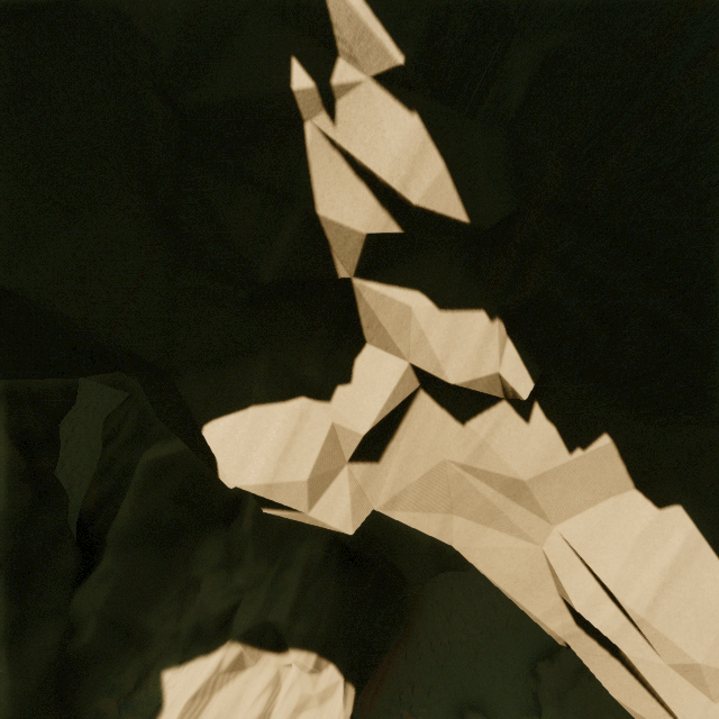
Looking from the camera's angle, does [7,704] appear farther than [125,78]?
Yes

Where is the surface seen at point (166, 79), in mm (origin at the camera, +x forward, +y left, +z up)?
(2959, 1586, 2307)

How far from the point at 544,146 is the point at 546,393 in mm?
2389

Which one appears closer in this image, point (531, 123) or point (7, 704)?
point (531, 123)

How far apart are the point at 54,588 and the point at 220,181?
10.0 meters

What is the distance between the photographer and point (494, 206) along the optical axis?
10.1 feet

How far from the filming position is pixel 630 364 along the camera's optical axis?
3.44m

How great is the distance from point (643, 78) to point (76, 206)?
198 inches

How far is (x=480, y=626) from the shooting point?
17.5 m

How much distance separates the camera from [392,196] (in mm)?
3043

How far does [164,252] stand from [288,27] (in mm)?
2345

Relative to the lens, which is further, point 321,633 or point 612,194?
point 321,633

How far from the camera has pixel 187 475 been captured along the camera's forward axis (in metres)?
8.99

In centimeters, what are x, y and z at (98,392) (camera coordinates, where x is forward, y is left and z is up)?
(2616, 1900, -241)

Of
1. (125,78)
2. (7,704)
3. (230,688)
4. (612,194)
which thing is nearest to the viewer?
(612,194)

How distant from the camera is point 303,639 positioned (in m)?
9.89

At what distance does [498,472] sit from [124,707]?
10625mm

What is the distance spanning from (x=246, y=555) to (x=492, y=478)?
7989 mm

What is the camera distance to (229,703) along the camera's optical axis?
925 centimetres

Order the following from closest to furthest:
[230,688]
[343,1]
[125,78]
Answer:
[343,1], [125,78], [230,688]

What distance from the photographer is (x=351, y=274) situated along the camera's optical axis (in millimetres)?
3500

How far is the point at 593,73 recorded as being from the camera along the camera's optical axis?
268 centimetres

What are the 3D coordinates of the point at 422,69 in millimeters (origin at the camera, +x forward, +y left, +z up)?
(2725, -481, 2201)
